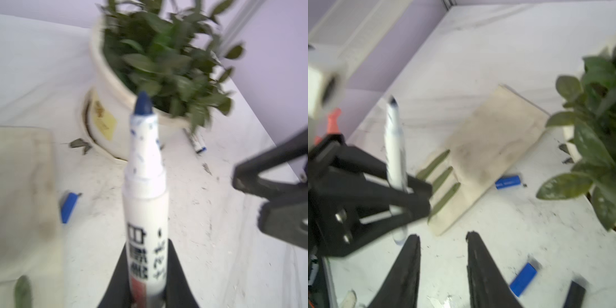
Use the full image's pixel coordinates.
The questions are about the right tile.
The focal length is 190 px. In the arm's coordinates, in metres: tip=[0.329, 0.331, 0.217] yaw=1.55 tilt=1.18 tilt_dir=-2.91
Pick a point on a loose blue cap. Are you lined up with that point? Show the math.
Loose blue cap: at (509, 183)
Spot straight below the gripper: (520, 265)
Error right in the picture: about 0.011 m, ignoring height (the point only appears left of the landing spot because of the viewpoint)
Error up in the picture: about 0.093 m
Picture right, in the arm's axes = (cos(yaw), sin(yaw)) = (cos(1.55), sin(1.55)) = (0.021, 1.000)
Picture up, in the arm's axes = (-sin(yaw), cos(yaw)) = (-1.000, 0.021)
Move = error right * picture right + error up * picture up = 0.011 * (0.021, 1.000) + 0.093 * (-1.000, 0.021) = (-0.093, 0.013) m
Target = tip + move = (0.329, 0.331) + (-0.093, 0.013) = (0.236, 0.344) m
Distance to move = sqrt((-0.093)^2 + 0.013^2) = 0.094 m
Lined up (within 0.02 m)? 0.094 >= 0.02, so no
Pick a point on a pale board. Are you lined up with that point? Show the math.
Pale board: at (489, 148)
Spot straight below the gripper: (520, 265)
Error right in the picture: about -0.007 m
Error up in the picture: about 0.148 m
Picture right, in the arm's axes = (cos(yaw), sin(yaw)) = (cos(1.55), sin(1.55)) = (0.021, 1.000)
Picture up, in the arm's axes = (-sin(yaw), cos(yaw)) = (-1.000, 0.021)
Move = error right * picture right + error up * picture up = -0.007 * (0.021, 1.000) + 0.148 * (-1.000, 0.021) = (-0.148, -0.004) m
Target = tip + move = (0.329, 0.331) + (-0.148, -0.004) = (0.181, 0.327) m
Distance to move = sqrt((-0.148)^2 + (-0.004)^2) = 0.148 m
Lined up (within 0.02 m)? 0.148 >= 0.02, so no
